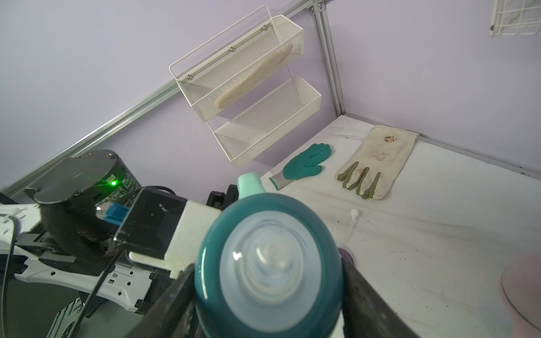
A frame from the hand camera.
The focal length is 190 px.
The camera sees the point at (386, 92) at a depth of 58.0 centimeters.
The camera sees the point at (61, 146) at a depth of 48.9 centimeters.
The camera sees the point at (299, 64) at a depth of 66.1 centimeters.
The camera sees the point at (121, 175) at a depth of 14.9 centimeters.
